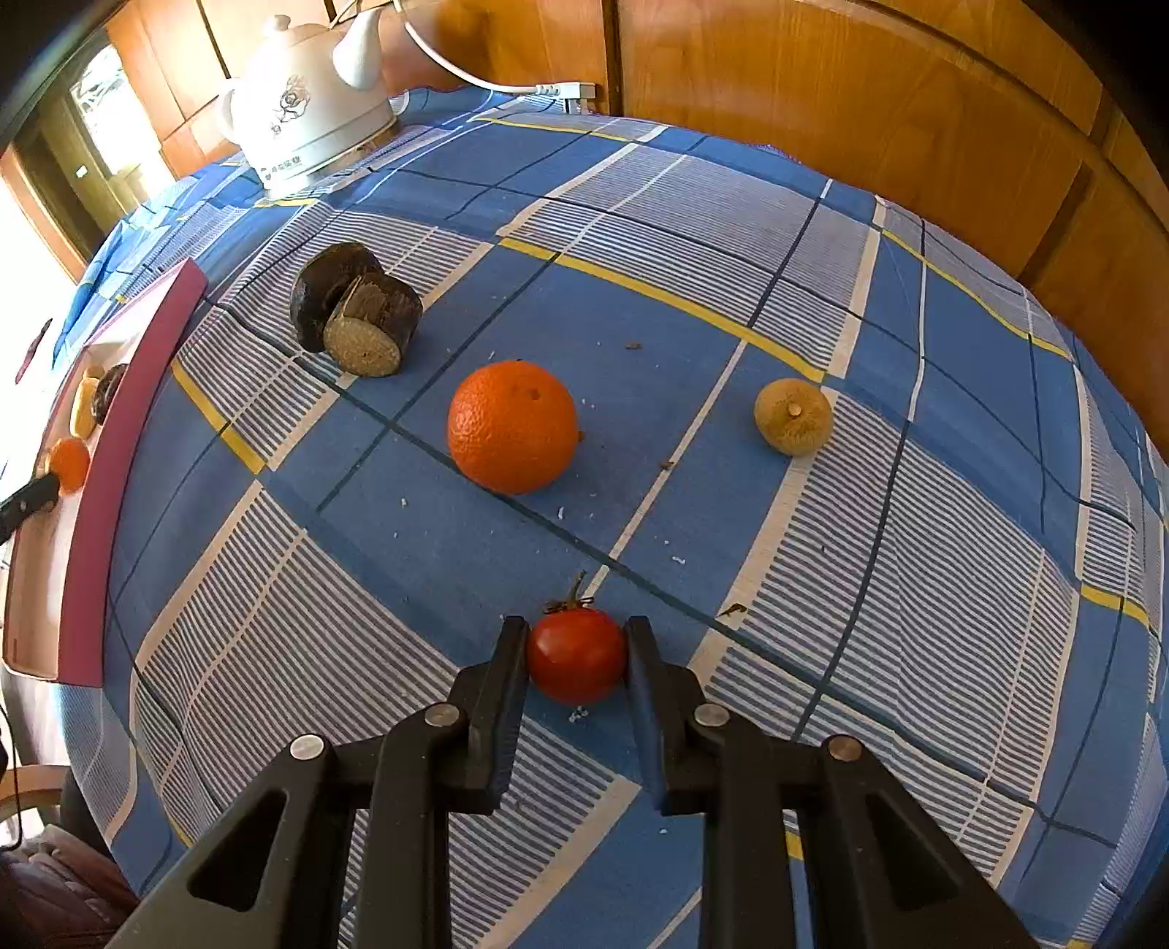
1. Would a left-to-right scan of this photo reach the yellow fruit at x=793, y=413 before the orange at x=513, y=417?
no
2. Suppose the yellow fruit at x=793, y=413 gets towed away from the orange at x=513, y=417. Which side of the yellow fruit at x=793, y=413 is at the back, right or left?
left
